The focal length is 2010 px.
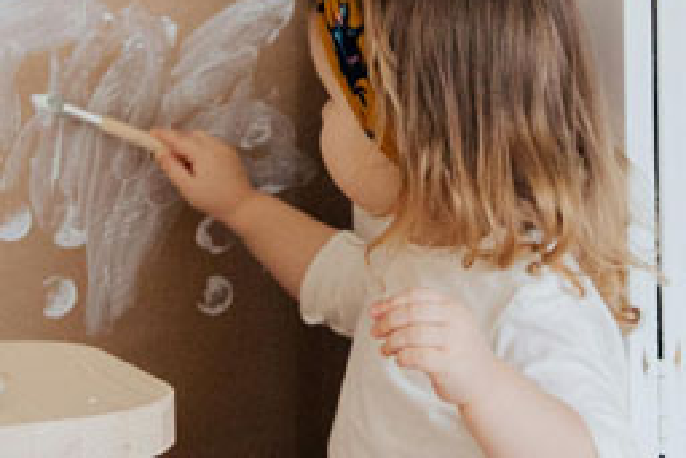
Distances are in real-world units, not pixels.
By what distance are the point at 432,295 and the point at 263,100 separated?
0.40 m

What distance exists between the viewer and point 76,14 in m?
1.31

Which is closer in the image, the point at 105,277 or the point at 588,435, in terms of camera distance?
the point at 588,435

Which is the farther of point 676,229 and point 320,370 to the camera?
point 320,370

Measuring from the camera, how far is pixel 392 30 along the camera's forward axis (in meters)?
1.16

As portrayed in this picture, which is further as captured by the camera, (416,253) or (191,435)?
(191,435)

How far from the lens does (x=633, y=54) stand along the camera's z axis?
115 centimetres

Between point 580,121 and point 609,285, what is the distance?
96 mm

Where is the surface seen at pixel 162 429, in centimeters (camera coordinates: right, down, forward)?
(-9, 10, 104)

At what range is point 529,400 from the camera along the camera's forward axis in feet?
3.39

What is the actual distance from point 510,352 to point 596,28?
20 centimetres

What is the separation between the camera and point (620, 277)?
1.16 m

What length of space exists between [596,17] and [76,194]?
1.22 feet

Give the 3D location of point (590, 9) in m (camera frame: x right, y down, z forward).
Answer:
(0.14, -0.13, 1.17)

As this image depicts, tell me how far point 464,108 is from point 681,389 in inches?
8.8

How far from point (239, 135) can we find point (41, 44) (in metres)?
0.16

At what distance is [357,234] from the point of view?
4.40 feet

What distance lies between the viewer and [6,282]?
1.31 metres

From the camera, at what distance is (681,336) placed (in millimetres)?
1218

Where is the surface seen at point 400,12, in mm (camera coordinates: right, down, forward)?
(33, -124, 1151)

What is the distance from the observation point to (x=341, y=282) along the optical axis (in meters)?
1.29
